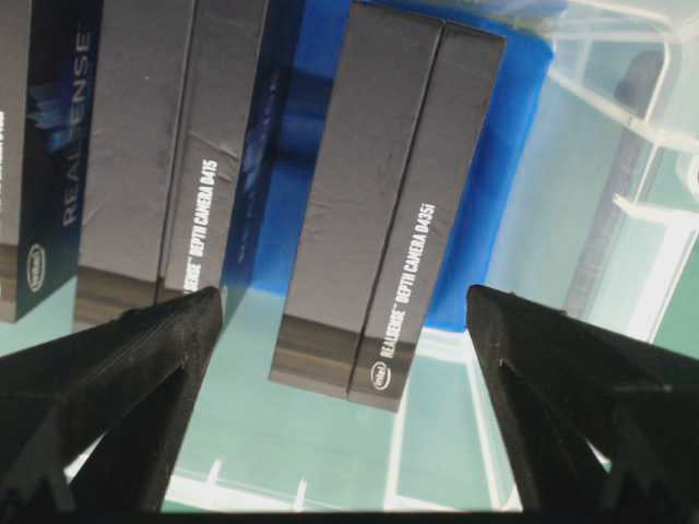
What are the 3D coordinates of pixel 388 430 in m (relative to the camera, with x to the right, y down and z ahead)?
(0.018, 0.066, 0.292)

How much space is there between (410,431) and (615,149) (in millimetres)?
142

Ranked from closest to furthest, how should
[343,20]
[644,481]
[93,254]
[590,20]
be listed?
[644,481]
[590,20]
[93,254]
[343,20]

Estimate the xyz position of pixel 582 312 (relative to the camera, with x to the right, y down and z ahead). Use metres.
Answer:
(0.071, 0.013, 0.213)

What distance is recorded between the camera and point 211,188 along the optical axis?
26.0 cm

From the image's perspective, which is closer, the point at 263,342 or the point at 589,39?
the point at 589,39

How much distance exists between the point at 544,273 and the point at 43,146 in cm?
19.9

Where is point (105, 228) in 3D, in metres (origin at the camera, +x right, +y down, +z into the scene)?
(-0.090, -0.016, 0.268)

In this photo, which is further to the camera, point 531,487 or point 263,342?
point 263,342

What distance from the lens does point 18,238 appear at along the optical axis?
27.7 cm

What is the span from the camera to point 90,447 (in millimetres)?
92

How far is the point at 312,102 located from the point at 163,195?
9.8 centimetres

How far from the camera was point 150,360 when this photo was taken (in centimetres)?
11.2

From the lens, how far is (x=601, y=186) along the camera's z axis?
0.715 feet

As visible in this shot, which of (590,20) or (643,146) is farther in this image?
(590,20)

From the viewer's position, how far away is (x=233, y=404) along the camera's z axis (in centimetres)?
28.8

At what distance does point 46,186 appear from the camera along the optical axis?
288 millimetres

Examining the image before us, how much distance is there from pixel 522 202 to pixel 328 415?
0.124m

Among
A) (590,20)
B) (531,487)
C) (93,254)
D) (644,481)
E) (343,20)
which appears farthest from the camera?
(343,20)

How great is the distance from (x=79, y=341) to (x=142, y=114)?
160 millimetres

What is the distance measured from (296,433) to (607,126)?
0.525ft

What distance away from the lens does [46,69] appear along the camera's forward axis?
266 mm

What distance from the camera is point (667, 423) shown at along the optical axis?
8.3 centimetres
